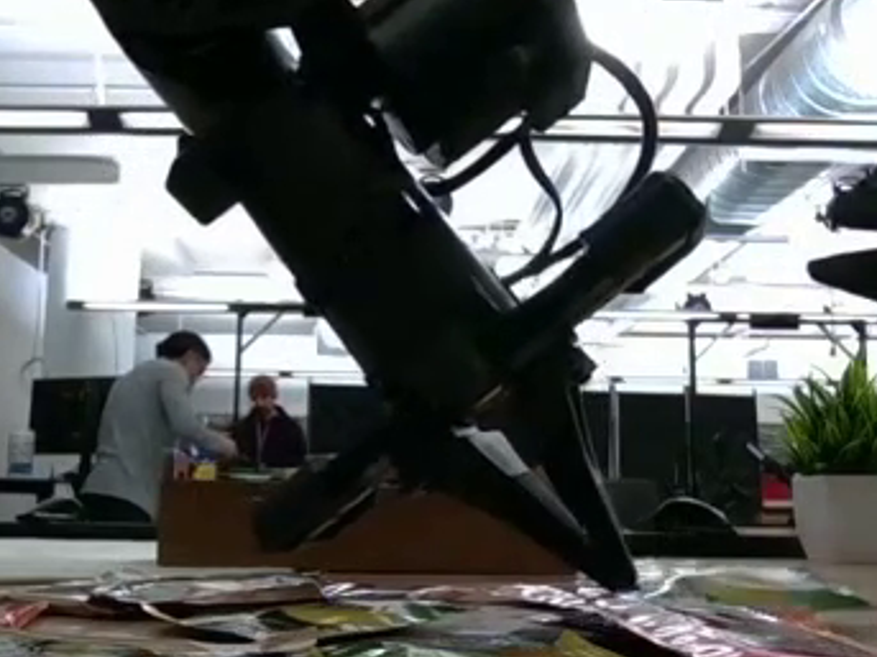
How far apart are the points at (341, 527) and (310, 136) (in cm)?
15.1
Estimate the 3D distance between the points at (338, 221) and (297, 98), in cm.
4.8
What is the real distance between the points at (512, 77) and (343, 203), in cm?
7.5
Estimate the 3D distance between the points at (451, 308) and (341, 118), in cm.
8.1
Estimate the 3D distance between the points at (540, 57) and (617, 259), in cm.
9.1
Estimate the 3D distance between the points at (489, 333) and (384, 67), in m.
0.101
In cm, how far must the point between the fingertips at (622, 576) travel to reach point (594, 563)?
1.3
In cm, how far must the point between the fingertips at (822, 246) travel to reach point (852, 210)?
2.3
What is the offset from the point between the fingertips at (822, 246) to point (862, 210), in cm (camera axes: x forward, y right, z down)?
-2.2, 0.7, -1.2
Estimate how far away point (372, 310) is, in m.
0.278
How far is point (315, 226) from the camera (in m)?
0.283
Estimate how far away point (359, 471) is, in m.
0.306
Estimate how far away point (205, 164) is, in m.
0.301
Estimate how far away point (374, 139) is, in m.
0.292
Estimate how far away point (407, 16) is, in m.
0.285
